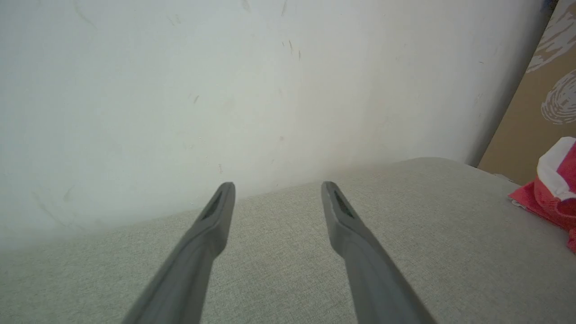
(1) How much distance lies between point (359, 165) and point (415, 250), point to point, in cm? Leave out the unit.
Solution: 37.5
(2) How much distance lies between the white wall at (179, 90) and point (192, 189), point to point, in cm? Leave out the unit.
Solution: 17.8
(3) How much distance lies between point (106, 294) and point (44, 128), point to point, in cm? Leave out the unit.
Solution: 25.5
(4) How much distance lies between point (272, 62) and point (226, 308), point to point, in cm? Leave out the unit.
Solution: 35.5
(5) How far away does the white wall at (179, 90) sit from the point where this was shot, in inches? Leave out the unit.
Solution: 13.0
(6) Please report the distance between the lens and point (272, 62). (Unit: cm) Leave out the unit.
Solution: 37.0
